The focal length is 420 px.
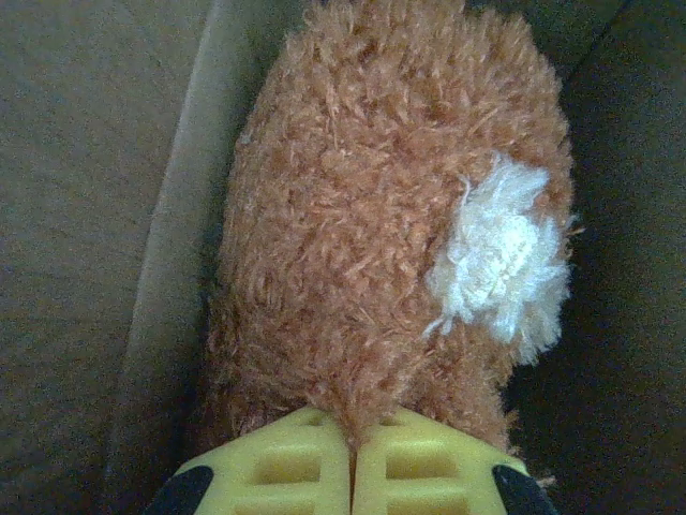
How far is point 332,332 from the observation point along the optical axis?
3.20 inches

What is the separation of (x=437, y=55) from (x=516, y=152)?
2.7 cm

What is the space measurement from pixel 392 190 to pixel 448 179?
0.040 feet

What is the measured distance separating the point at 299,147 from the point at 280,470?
6.1 centimetres

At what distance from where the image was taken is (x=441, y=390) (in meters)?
0.087

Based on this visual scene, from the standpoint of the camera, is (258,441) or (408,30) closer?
(258,441)

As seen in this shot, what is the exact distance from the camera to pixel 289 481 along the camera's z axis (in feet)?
0.234

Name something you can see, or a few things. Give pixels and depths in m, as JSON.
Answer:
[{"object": "brown plush toy", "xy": [375, 236], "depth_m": 0.083}, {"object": "white tuft", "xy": [498, 259], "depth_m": 0.085}]

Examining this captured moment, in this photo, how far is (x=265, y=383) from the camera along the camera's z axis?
0.287ft

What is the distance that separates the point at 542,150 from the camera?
9.4 centimetres

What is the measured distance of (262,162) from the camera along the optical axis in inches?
3.53

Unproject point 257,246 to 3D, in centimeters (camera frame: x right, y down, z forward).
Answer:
(-1.8, -0.3, 8.7)

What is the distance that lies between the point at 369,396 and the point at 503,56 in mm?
82

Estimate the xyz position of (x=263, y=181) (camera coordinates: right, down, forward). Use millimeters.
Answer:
(-17, -17, 89)

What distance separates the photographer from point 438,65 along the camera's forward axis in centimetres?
9.1

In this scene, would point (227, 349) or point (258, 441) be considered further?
point (227, 349)

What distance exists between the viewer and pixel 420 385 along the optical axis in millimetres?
87
